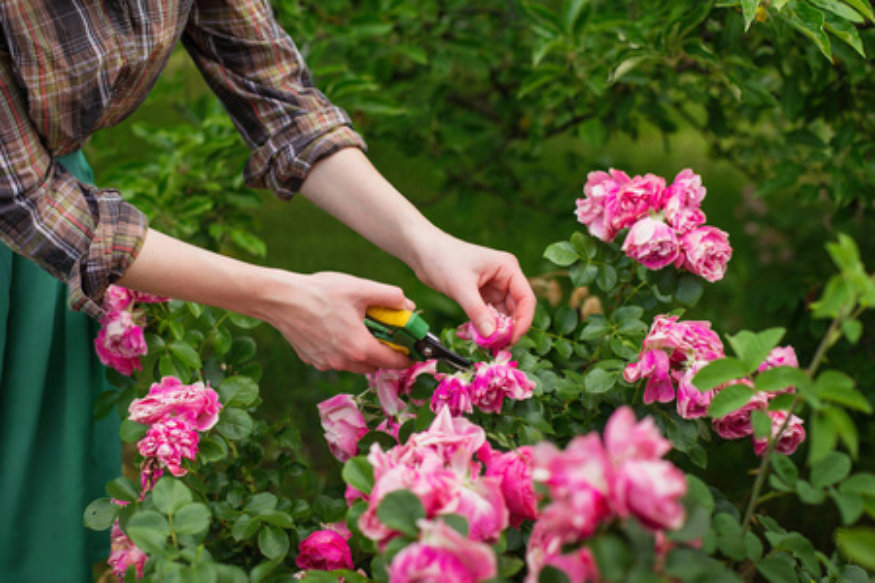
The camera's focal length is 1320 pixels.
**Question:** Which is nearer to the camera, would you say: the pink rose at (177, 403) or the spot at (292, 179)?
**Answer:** The pink rose at (177, 403)

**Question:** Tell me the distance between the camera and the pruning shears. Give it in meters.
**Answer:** 1.27 m

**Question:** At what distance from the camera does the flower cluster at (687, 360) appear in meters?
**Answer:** 1.20 m

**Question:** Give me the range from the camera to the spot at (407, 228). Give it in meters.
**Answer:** 1.37 m

